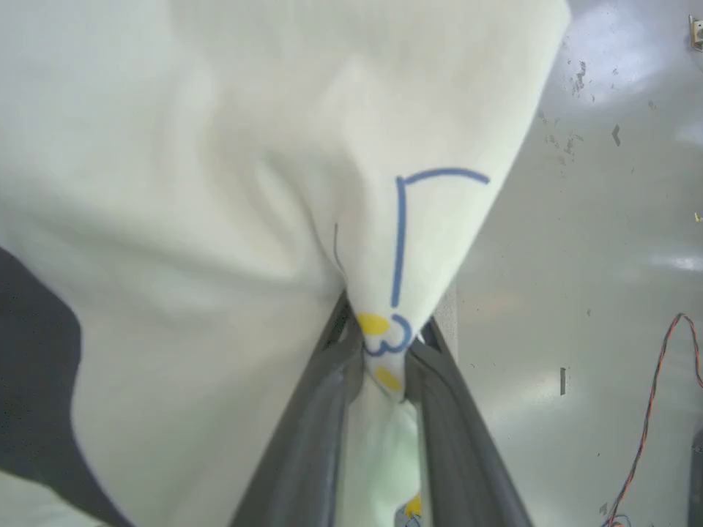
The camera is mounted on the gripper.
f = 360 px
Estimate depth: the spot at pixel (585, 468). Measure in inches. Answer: 24.3 in from the camera.
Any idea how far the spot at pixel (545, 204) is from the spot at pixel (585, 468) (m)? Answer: ~0.480 m
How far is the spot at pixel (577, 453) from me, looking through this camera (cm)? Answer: It's about 59.6 cm away.
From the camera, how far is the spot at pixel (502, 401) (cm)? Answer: Somewhere near 50.6 cm.
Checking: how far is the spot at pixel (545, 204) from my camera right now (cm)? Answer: Maybe 56.1 cm.
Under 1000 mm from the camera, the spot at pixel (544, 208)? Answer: yes
